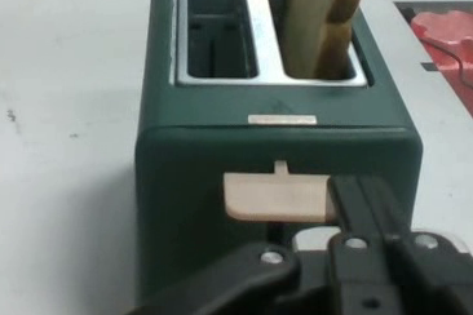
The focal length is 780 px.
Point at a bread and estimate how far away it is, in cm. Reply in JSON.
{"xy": [322, 1], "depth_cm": 41.2}
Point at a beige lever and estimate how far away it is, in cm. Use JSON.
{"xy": [266, 196], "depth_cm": 32.5}
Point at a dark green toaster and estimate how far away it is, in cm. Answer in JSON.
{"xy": [200, 158], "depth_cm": 33.9}
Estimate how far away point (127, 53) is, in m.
0.741
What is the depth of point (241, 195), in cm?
32.6
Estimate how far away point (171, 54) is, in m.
0.401
